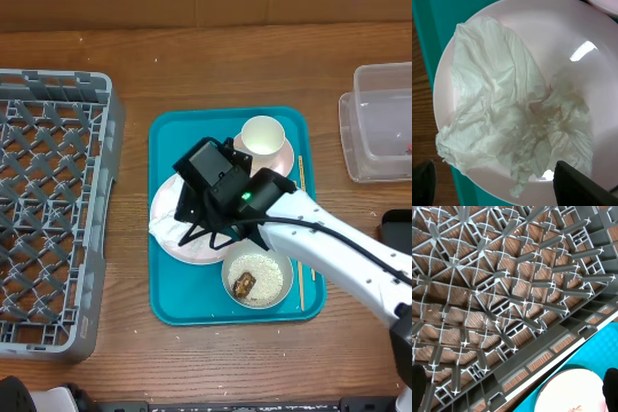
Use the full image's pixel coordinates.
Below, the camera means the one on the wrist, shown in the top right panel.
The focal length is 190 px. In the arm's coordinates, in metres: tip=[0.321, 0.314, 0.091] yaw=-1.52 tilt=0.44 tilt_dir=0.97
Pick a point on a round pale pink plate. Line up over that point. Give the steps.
Round pale pink plate: at (610, 74)
Going straight down, the gripper lands at: (528, 122)
Offset right in the image: about 0.064 m
Offset up in the image: about 0.048 m
Image right, in the arm's axes = (cos(yaw), sin(yaw)) = (cos(-1.52), sin(-1.52)) = (0.051, -0.999)
Image up, in the arm's axes = (-sin(yaw), cos(yaw)) = (0.999, 0.051)
Move = offset right * image right + offset up * image up = 0.064 * (0.051, -0.999) + 0.048 * (0.999, 0.051) = (0.051, -0.061) m
Target = tip + move = (0.321, 0.314) + (0.051, -0.061) = (0.372, 0.253) m
Distance to move = sqrt(0.051^2 + (-0.061)^2) = 0.080 m
Lined up to begin with (within 0.02 m)? 0.080 >= 0.02, so no
